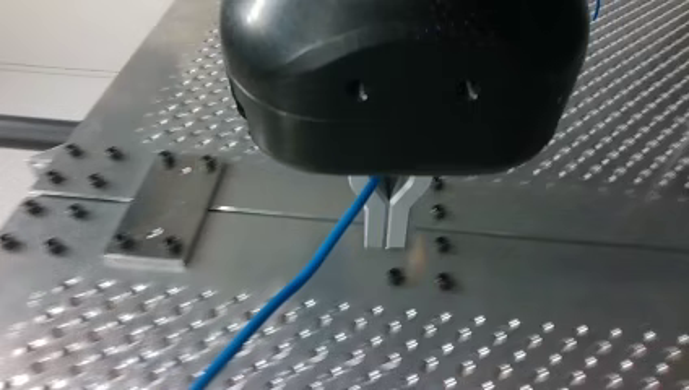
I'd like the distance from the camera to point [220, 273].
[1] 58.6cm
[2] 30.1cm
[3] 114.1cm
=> [2] 30.1cm
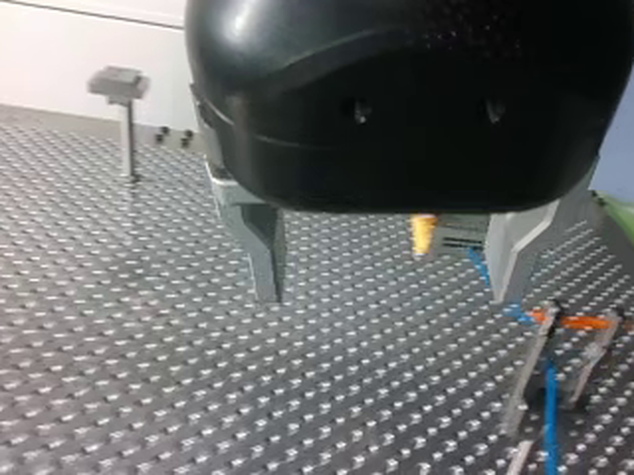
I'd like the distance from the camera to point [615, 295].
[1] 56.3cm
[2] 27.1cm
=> [1] 56.3cm
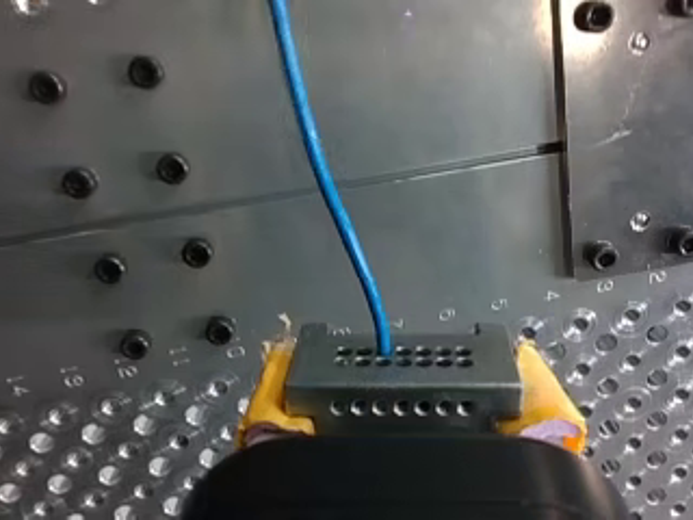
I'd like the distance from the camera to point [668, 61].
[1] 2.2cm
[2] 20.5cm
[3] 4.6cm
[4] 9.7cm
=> [2] 20.5cm
